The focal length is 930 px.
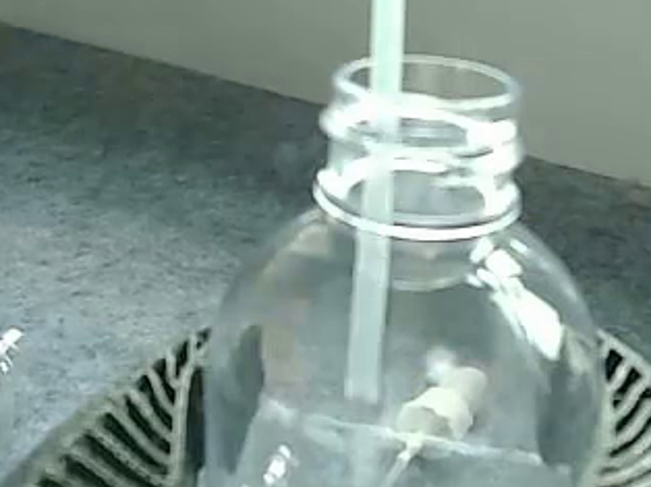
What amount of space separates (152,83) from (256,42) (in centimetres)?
6.9

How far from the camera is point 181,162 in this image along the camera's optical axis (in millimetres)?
484

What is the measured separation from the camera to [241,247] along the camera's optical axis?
1.361ft

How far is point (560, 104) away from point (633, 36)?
53 mm

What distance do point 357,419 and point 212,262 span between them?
305mm

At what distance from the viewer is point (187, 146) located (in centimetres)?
50.1

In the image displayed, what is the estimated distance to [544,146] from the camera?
1.619 feet

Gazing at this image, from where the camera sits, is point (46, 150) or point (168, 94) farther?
point (168, 94)

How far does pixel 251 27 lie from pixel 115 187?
0.500 ft

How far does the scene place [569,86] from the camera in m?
0.470

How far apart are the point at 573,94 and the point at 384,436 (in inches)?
15.71

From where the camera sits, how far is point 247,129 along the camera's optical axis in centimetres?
51.9

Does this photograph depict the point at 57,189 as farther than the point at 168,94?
No

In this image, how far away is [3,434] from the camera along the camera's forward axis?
0.315 metres

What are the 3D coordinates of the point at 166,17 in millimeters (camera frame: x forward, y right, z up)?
(588, -101, 144)

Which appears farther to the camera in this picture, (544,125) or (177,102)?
(177,102)

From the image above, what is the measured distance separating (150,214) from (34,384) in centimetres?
12.1

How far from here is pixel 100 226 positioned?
427mm

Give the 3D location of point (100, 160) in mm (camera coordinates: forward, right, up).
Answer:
(485, -116, 43)

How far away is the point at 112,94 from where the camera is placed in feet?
1.832

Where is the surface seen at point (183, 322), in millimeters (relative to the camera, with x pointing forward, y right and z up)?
(367, -55, -30)
